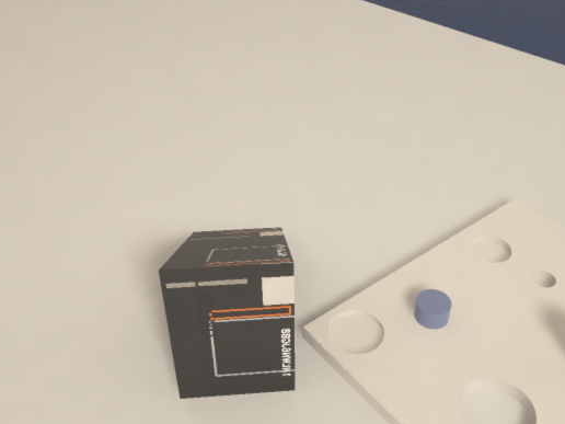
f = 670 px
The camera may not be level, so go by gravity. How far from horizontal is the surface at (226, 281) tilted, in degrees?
90

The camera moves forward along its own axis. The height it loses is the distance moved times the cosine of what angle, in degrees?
51

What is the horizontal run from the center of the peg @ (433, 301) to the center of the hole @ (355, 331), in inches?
2

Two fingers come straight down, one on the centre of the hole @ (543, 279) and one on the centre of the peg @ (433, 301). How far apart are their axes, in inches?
3

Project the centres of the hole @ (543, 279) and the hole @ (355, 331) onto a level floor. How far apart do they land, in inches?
5

